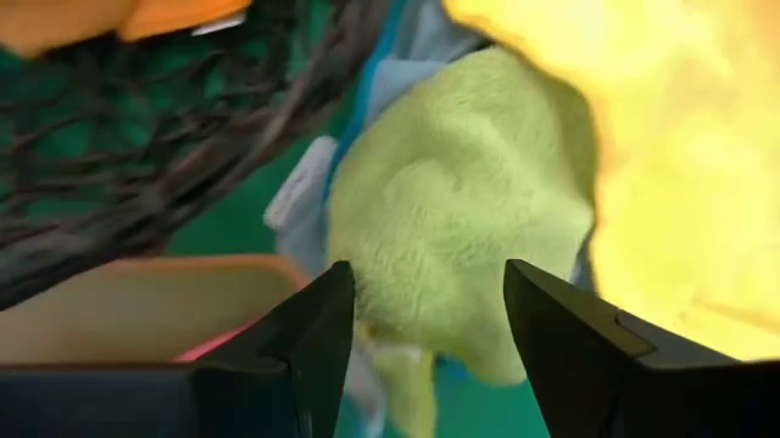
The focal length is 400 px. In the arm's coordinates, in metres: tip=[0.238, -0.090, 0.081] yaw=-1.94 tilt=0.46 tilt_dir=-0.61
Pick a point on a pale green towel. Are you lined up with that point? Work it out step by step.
Pale green towel: at (451, 207)
Going straight down, the gripper lands at: (420, 282)
Gap right in the picture ≈ 0.012 m
Gap up in the picture ≈ 0.024 m
Picture right, in the arm's axes = (cos(yaw), sin(yaw)) = (cos(-1.94), sin(-1.94)) = (-0.361, -0.933)
Picture up, in the arm's axes = (-sin(yaw), cos(yaw)) = (0.933, -0.361)
Move = gap right × picture right + gap up × picture up = 0.012 × (-0.361, -0.933) + 0.024 × (0.933, -0.361) = (0.018, -0.020) m
Goal = tip + move = (0.238, -0.090) + (0.018, -0.020) = (0.256, -0.110) m
Length of the move = √(0.018² + (-0.020)²) = 0.027 m
Lined up (within 0.02 m)? 0.027 ≥ 0.02, so no
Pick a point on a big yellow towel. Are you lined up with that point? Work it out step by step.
Big yellow towel: at (658, 159)
Going straight down, the gripper lands at: (420, 282)
Gap right in the picture ≈ 0.124 m
Gap up in the picture ≈ 0.052 m
Picture right, in the arm's axes = (cos(yaw), sin(yaw)) = (cos(-1.94), sin(-1.94)) = (-0.361, -0.933)
Picture up, in the arm's axes = (-sin(yaw), cos(yaw)) = (0.933, -0.361)
Move = gap right × picture right + gap up × picture up = 0.124 × (-0.361, -0.933) + 0.052 × (0.933, -0.361) = (0.004, -0.134) m
Goal = tip + move = (0.238, -0.090) + (0.004, -0.134) = (0.242, -0.224) m
Length of the move = √(0.004² + (-0.134)²) = 0.134 m
Lined up (within 0.02 m)? 0.134 ≥ 0.02, so no
